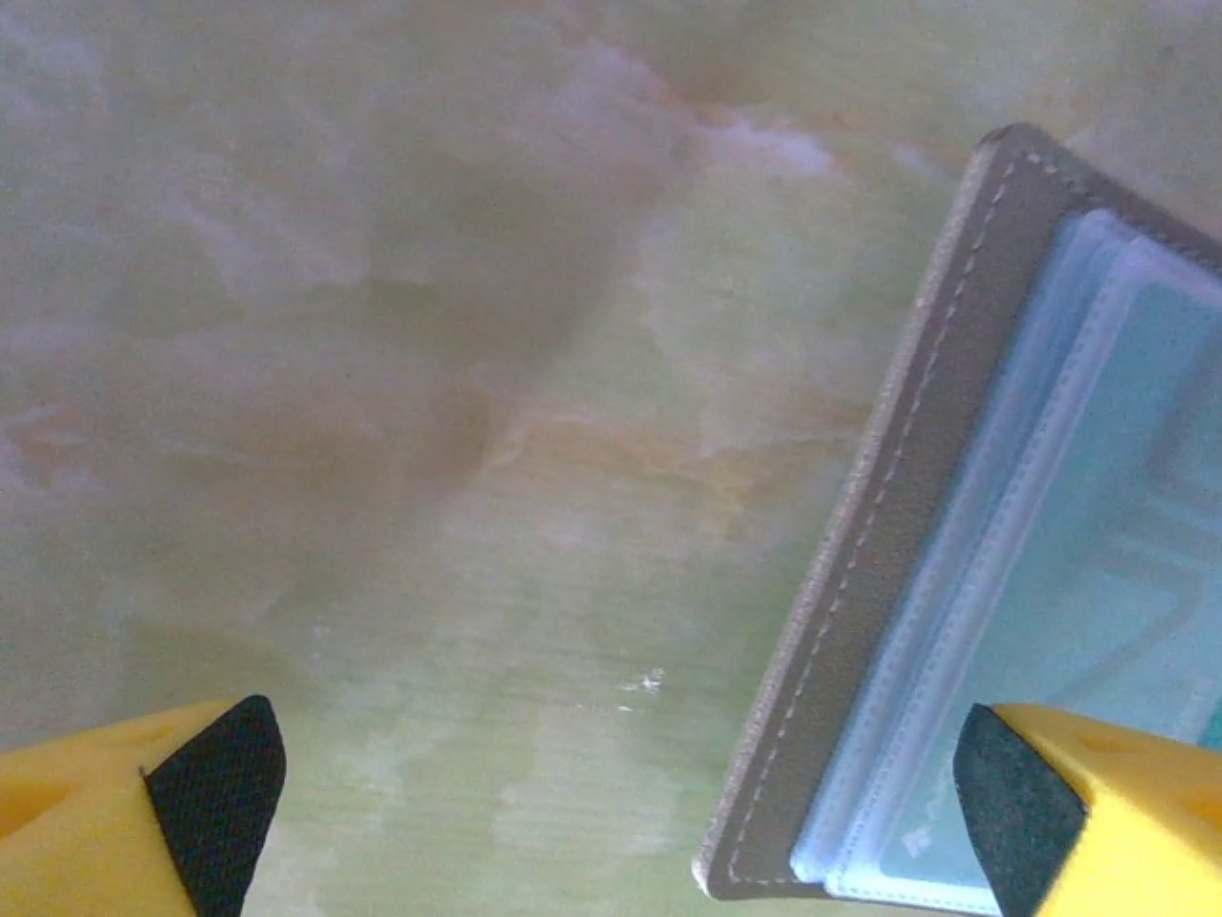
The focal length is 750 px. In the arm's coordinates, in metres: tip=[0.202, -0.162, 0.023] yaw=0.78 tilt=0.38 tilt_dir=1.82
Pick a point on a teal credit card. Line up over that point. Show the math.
Teal credit card: at (1066, 581)
Where the gripper would land: (604, 653)
Gap right in the image ~ 0.062 m
Gap up in the image ~ 0.012 m
Image right, in the arm's axes = (cos(yaw), sin(yaw)) = (cos(0.78), sin(0.78)) = (0.711, 0.703)
Image up, in the arm's axes = (-sin(yaw), cos(yaw)) = (-0.703, 0.711)
Move = gap right * image right + gap up * image up = 0.062 * (0.711, 0.703) + 0.012 * (-0.703, 0.711) = (0.036, 0.052) m
New position = tip + move = (0.202, -0.162) + (0.036, 0.052) = (0.238, -0.110) m
Distance to move = sqrt(0.036**2 + 0.052**2) = 0.063 m
Lined up already (within 0.02 m)? 0.063 >= 0.02, so no
